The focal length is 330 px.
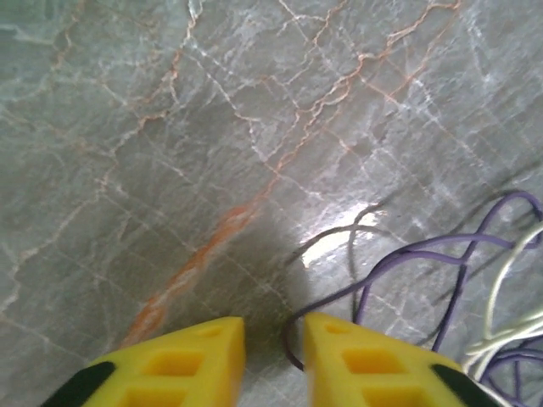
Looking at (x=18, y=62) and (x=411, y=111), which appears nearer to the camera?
(x=18, y=62)

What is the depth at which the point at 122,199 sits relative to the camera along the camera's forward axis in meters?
0.077

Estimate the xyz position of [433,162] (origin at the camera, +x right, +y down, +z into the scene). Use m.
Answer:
(0.050, -0.013, 0.100)

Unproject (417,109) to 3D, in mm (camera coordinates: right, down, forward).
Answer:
(43, -27, 95)

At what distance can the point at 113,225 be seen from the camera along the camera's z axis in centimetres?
7.8

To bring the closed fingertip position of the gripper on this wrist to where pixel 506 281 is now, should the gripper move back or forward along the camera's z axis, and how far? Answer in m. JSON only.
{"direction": "forward", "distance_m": 0.024}

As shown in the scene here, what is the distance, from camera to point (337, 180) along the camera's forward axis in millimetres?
92

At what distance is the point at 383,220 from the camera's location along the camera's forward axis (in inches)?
3.87

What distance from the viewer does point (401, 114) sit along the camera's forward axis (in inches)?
3.69

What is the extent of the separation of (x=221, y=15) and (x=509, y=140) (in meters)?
0.096

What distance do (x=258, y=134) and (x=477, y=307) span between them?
0.323 ft

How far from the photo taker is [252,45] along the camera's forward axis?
7.9cm

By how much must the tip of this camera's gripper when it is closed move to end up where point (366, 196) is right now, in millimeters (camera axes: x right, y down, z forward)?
(27, -37, 2)

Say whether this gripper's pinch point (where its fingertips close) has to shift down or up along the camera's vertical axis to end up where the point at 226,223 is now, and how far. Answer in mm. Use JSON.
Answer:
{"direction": "up", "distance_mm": 30}

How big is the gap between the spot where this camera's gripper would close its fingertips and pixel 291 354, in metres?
0.012

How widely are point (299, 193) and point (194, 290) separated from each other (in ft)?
0.122

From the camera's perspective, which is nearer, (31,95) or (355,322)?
(31,95)

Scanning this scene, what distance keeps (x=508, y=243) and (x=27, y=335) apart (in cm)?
14.5

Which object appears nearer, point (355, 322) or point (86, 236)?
point (86, 236)

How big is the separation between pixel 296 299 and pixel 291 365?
2.1cm

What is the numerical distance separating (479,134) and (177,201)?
9.3 centimetres

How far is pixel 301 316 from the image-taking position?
96mm

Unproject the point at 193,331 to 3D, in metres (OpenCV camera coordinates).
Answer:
(-0.017, 0.030, 0.078)

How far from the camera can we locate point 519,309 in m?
0.122

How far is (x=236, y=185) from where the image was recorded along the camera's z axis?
8.4 centimetres
